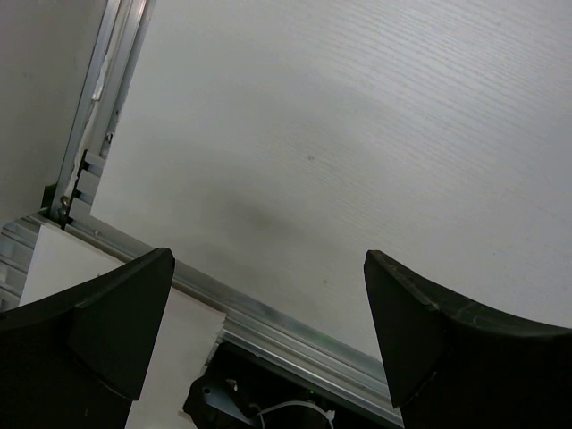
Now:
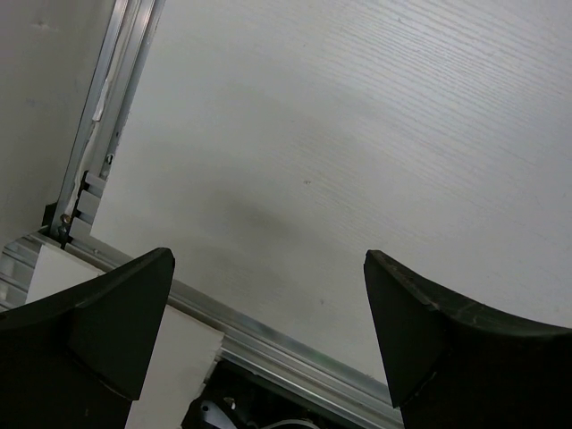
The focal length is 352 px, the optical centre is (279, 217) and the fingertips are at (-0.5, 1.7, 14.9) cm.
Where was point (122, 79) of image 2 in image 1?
[122, 56]
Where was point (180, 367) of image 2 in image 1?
[182, 350]
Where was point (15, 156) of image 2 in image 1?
[13, 134]
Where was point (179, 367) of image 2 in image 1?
[180, 350]
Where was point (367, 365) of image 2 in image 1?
[370, 347]
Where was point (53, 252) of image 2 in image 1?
[52, 232]
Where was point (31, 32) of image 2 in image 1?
[29, 3]
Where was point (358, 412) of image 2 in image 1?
[361, 394]
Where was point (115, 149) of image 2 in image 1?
[115, 127]
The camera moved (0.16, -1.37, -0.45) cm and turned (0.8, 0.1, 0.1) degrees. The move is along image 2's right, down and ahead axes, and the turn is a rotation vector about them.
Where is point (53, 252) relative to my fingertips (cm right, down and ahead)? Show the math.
In image 1: (52, 232)
Lens distortion: small
Without the rotation = (52, 232) rotated by (-0.8, -0.1, -0.1) degrees = (51, 237)
Parallax in y = 237 − 252 = -15 px
Pixels from centre = 237 − 217 = 20 px
Depth = (focal length × move down − pixels from centre × move ahead) / parallax = (352 × (-1.37) − 20 × (-0.45)) / (-15) = (-482.24 − (-9)) / (-15) = -473.24 / (-15) = 31.5 cm
Right of the camera ≈ -20.5 cm
Down from the camera ≈ 3.1 cm
Offset = (right, down, depth) − fingertips = (-20.5, 3.1, 31.5) − (-0.5, 1.7, 14.9) = (-20.0, 1.4, 16.6) cm
Between the fingers? no
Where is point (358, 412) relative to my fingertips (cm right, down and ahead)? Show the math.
In image 1: (361, 394)
Lens distortion: small
Without the rotation = (361, 394) rotated by (-0.8, -0.1, -0.1) degrees = (361, 400)
Parallax in y = 400 − 412 = -12 px
Pixels from centre = 400 − 217 = 183 px
Depth = (focal length × move down − pixels from centre × move ahead) / parallax = (352 × (-1.37) − 183 × (-0.45)) / (-12) = (-482.24 − (-82.35)) / (-12) = -399.89 / (-12) = 33.3 cm
Right of the camera ≈ 7.6 cm
Down from the camera ≈ 18.6 cm
Offset = (right, down, depth) − fingertips = (7.6, 18.6, 33.3) − (-0.5, 1.7, 14.9) = (8.1, 16.9, 18.4) cm
Between the fingers? no
